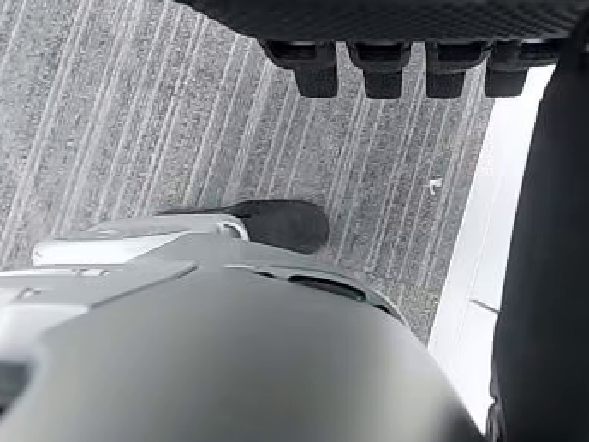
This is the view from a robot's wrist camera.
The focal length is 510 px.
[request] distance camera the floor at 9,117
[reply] 59 cm.
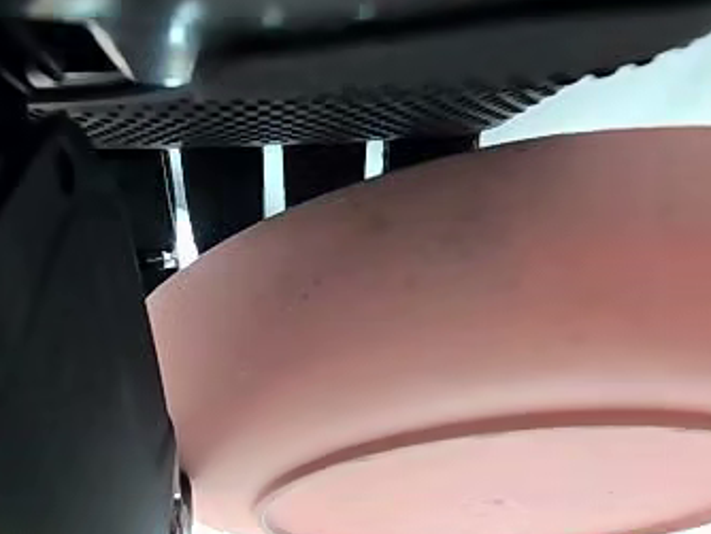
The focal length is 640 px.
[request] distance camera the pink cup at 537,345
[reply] 7 cm.
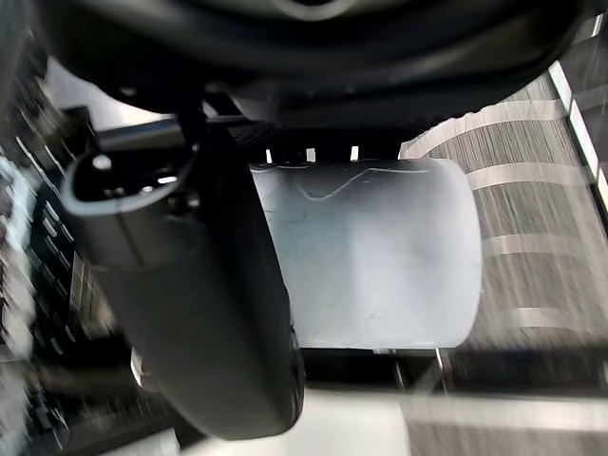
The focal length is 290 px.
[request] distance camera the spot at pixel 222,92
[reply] 5 cm.
